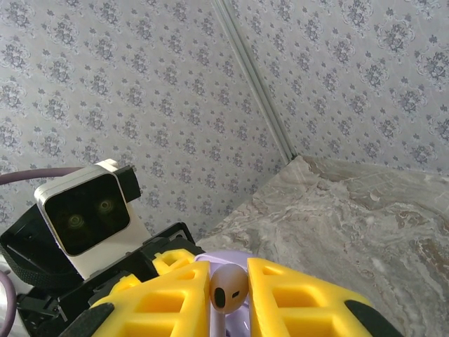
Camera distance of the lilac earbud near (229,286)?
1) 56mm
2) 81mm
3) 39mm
2

